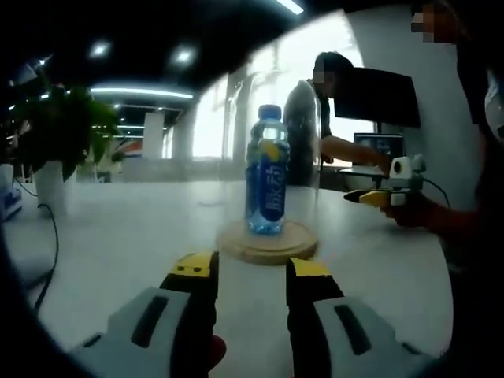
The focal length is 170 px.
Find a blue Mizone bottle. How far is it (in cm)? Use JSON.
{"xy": [268, 146], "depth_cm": 24.4}
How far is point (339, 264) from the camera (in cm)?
19.1
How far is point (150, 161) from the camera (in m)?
0.94
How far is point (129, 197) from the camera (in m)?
0.50
